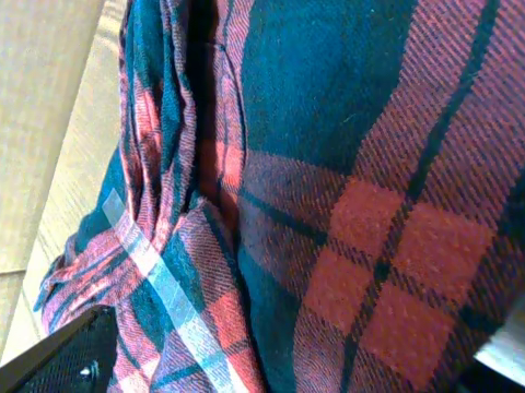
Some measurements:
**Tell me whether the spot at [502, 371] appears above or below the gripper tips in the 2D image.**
below

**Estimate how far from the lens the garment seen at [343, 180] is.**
around 8.0cm

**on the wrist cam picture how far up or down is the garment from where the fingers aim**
4.0cm up

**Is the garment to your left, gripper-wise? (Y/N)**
N

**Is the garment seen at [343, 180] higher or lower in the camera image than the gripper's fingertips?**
higher

